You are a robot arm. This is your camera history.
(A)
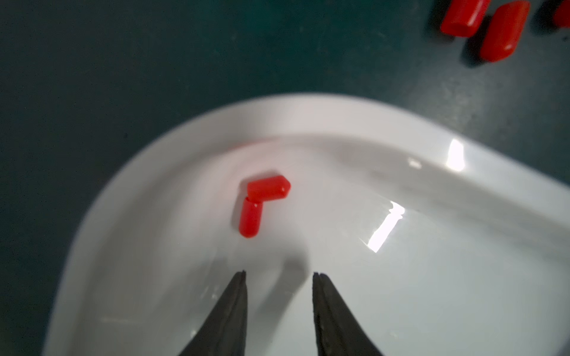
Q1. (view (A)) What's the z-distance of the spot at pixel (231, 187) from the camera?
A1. 9.7 cm

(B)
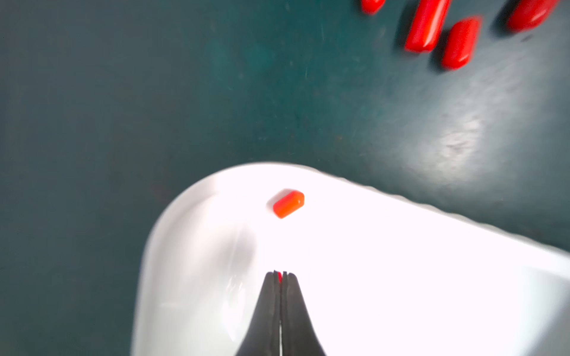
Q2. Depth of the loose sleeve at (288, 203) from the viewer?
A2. 11.7 cm

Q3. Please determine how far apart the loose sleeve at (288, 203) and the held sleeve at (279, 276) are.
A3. 3.7 cm

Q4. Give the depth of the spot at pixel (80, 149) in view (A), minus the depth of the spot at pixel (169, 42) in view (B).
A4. -2.3 cm

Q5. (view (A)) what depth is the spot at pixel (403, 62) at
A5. 8.7 cm

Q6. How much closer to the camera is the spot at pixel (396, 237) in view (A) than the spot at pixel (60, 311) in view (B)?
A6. 8.1 cm

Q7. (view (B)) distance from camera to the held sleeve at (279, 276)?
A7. 9.4 cm

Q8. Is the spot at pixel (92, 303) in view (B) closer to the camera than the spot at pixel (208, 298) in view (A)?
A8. nope

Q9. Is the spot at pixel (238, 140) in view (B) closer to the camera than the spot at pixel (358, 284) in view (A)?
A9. nope

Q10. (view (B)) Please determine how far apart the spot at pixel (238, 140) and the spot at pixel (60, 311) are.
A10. 22.6 cm

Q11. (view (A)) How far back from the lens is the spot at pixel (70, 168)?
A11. 9.9 cm

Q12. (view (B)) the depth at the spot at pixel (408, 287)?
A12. 12.0 cm

